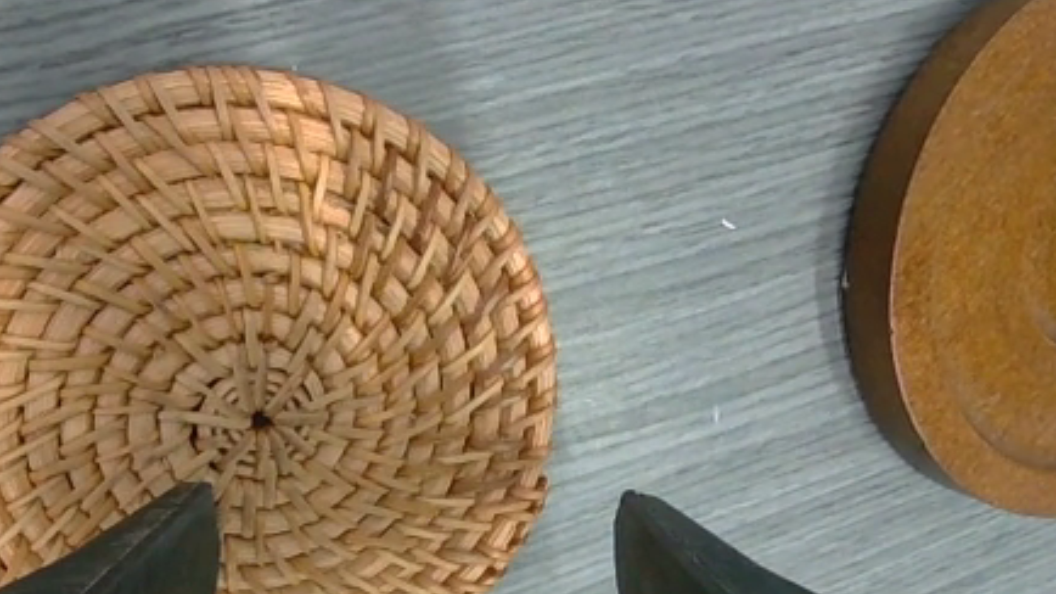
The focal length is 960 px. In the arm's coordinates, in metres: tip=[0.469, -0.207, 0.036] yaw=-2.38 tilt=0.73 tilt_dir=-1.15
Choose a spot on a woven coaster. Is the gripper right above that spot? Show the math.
Woven coaster: pixel (234, 281)
Spot straight below the gripper: (397, 487)
Gap right in the image: about -0.026 m
Gap up in the image: about 0.034 m
Image right, in the arm's axes = (cos(yaw), sin(yaw)) = (cos(-2.38), sin(-2.38)) = (-0.724, -0.690)
Image up, in the arm's axes = (-sin(yaw), cos(yaw)) = (0.690, -0.724)
Move = gap right * image right + gap up * image up = -0.026 * (-0.724, -0.690) + 0.034 * (0.690, -0.724) = (0.042, -0.007) m
New position = tip + move = (0.469, -0.207) + (0.042, -0.007) = (0.511, -0.214) m
Length of the move = sqrt(0.042^2 + (-0.007)^2) = 0.043 m
Lined up (within 0.02 m)? 0.043 >= 0.02, so no
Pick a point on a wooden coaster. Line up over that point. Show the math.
Wooden coaster: pixel (1023, 305)
Spot straight below the gripper: (397, 487)
Gap right in the image: about 0.125 m
Gap up in the image: about 0.028 m
Image right, in the arm's axes = (cos(yaw), sin(yaw)) = (cos(-2.38), sin(-2.38)) = (-0.724, -0.690)
Image up, in the arm's axes = (-sin(yaw), cos(yaw)) = (0.690, -0.724)
Move = gap right * image right + gap up * image up = 0.125 * (-0.724, -0.690) + 0.028 * (0.690, -0.724) = (-0.071, -0.107) m
New position = tip + move = (0.469, -0.207) + (-0.071, -0.107) = (0.398, -0.314) m
Length of the move = sqrt((-0.071)^2 + (-0.107)^2) = 0.128 m
Lined up already (within 0.02 m)? 0.128 >= 0.02, so no
